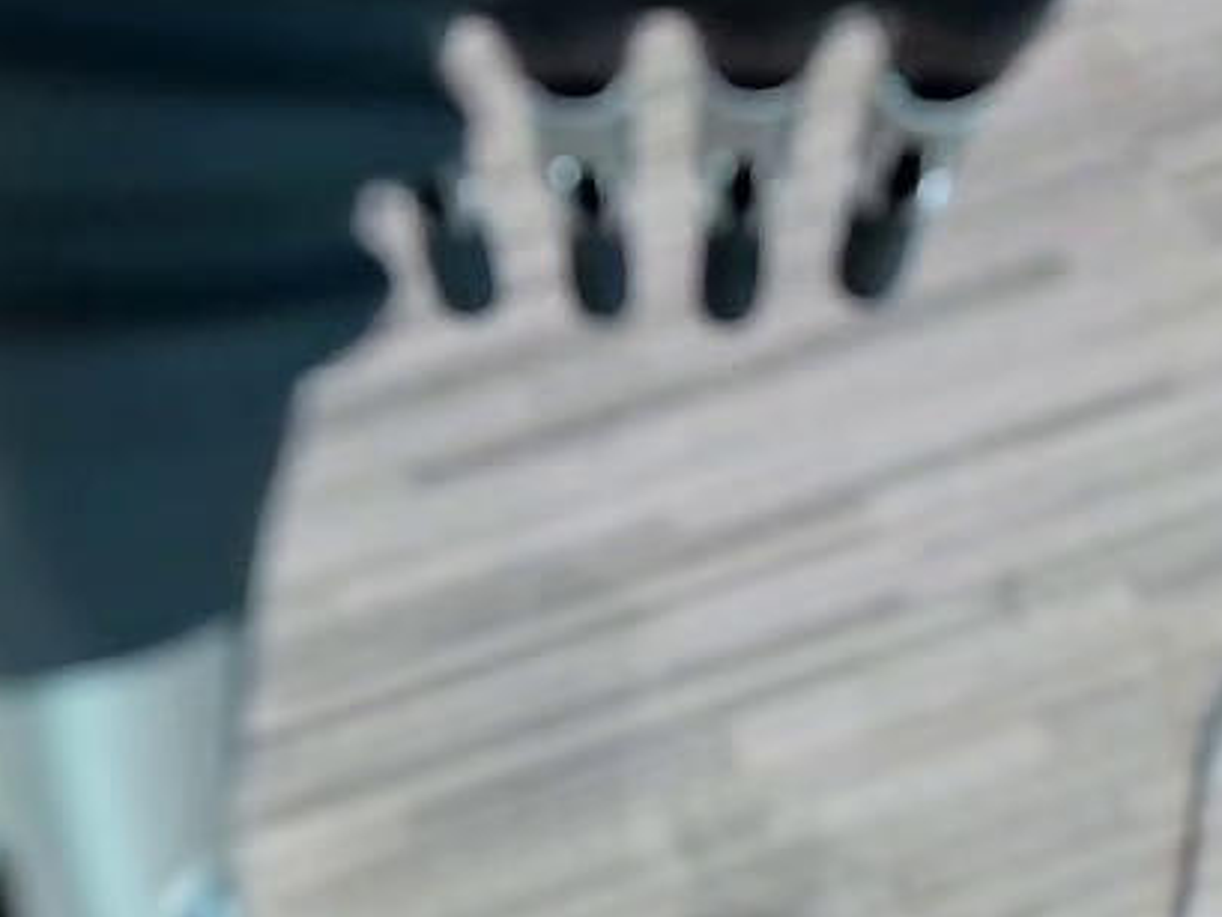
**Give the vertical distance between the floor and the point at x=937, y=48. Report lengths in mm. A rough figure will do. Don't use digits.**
five hundred thirty-one millimetres

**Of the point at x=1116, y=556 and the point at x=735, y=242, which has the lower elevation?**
the point at x=1116, y=556

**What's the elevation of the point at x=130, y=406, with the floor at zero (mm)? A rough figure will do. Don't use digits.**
five hundred twenty-six millimetres

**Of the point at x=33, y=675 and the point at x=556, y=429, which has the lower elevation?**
the point at x=556, y=429

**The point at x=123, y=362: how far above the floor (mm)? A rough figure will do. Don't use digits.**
five hundred thirty millimetres

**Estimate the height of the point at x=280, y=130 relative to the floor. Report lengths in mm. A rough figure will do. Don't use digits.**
five hundred fifty-five millimetres

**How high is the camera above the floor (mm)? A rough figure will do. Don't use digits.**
six hundred eight millimetres

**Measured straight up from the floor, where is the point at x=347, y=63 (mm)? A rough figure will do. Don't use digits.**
five hundred fifty-seven millimetres

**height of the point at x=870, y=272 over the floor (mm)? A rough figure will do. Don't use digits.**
four hundred ninety-two millimetres

